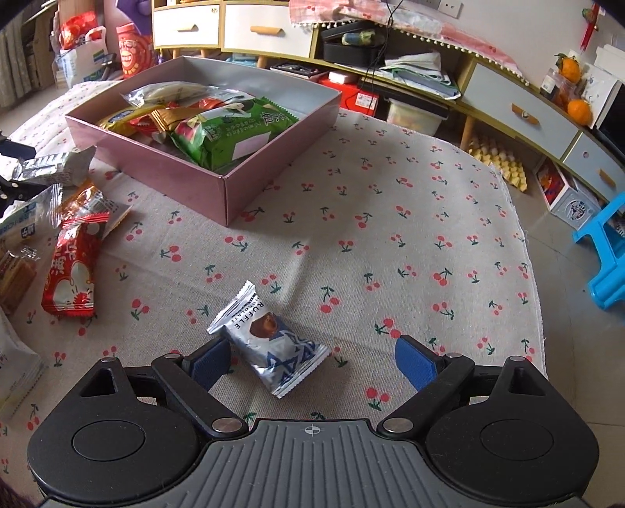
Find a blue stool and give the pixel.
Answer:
[605, 254]

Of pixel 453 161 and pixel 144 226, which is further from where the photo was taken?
pixel 453 161

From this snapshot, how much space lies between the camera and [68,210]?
0.17 meters

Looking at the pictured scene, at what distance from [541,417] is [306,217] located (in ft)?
0.64

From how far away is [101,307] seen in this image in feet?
0.50

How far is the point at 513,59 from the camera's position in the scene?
2.099 ft

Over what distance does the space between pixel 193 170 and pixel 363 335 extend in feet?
0.49

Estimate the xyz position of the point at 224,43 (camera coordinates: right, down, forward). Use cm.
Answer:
(-35.1, -88.9, 85.3)

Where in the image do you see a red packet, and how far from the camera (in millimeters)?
[74,269], 141 millimeters

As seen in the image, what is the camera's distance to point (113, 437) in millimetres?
44

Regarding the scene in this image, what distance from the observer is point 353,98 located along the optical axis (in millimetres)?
924

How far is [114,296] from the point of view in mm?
158

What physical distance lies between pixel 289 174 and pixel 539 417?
0.24m

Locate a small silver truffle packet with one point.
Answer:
(270,344)

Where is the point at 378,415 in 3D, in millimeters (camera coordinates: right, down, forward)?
(35, 80, 144)

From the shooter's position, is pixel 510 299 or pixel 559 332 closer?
pixel 510 299

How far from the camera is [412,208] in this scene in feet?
0.80

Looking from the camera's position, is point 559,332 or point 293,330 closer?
point 293,330

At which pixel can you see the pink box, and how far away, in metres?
[164,176], 0.190 metres

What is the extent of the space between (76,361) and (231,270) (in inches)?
4.73

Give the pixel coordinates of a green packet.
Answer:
(230, 133)

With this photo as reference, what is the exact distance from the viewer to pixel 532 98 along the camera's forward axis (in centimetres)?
64.8
